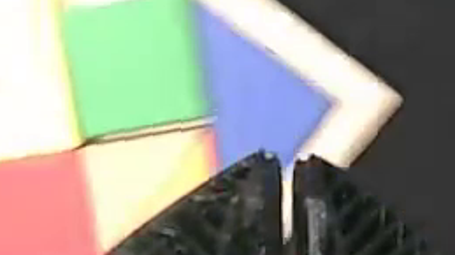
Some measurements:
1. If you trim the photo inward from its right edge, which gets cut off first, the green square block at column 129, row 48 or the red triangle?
the green square block
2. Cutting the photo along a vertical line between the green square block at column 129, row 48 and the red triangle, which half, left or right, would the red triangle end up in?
left
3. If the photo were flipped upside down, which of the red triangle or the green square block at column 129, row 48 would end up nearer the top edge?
the red triangle
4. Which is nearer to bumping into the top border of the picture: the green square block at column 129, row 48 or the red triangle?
the green square block
